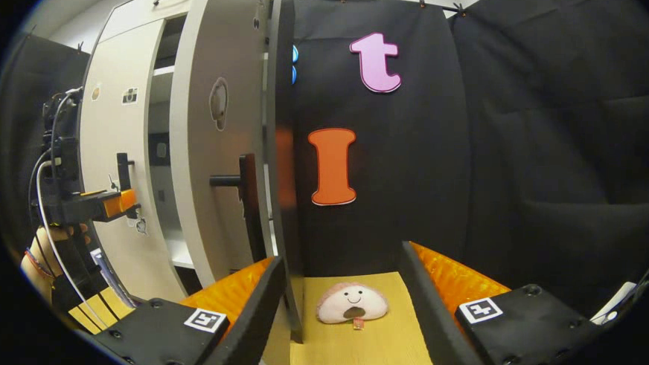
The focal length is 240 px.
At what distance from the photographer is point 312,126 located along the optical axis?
0.430m

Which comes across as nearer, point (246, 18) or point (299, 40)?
point (246, 18)

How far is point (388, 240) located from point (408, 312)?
0.184 m

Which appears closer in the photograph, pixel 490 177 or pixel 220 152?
pixel 220 152

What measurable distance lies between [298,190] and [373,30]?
0.415 m

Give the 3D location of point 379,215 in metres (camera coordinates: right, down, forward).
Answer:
(0.109, 0.078, 0.463)

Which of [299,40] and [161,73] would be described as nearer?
[161,73]

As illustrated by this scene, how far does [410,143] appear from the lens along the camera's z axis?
0.444 meters

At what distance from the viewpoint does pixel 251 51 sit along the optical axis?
15.3 centimetres

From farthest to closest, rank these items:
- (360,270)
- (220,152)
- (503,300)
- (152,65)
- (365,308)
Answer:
(360,270) → (365,308) → (152,65) → (220,152) → (503,300)

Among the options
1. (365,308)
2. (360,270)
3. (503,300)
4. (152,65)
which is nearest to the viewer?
(503,300)

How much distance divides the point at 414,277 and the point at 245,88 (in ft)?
0.559

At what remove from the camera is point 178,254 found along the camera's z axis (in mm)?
246

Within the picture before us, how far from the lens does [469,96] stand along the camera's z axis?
0.423 metres

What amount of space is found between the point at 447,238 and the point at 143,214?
558 mm

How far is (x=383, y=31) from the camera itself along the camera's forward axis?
401 millimetres

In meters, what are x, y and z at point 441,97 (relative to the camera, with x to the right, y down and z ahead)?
(0.251, -0.200, 0.430)

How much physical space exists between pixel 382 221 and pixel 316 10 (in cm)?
53.3

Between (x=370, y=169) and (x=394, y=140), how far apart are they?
0.079m

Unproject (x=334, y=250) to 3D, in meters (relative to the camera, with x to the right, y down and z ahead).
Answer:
(0.019, 0.161, 0.471)

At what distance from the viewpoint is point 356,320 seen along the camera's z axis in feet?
1.040

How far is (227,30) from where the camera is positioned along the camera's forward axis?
0.094 m

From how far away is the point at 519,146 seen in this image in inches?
13.58
